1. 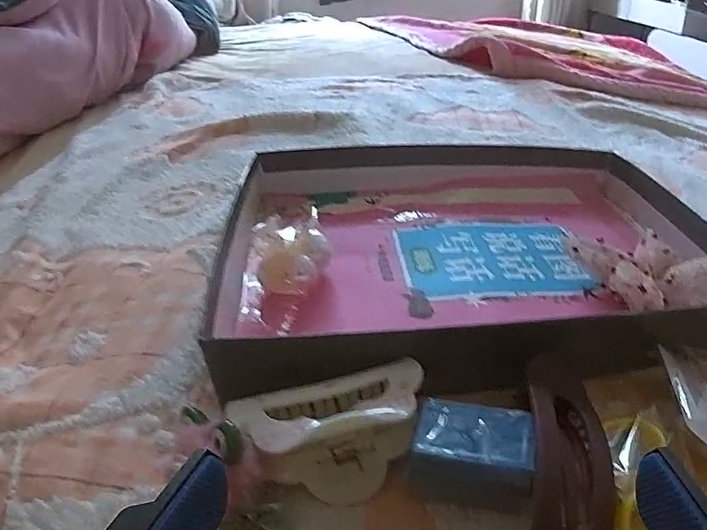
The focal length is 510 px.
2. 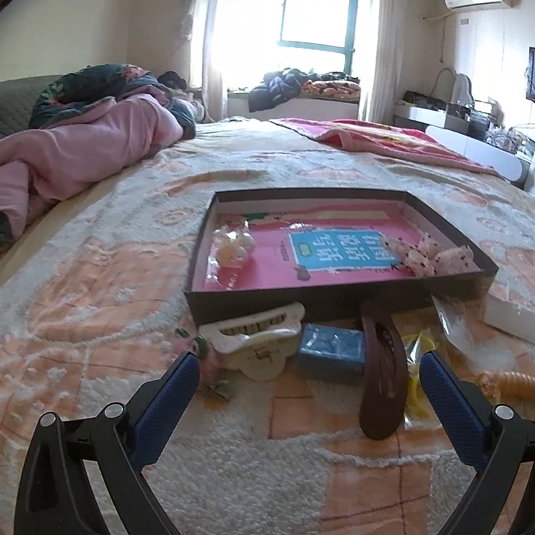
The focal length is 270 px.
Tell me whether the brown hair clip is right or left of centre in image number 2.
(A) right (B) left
(A) right

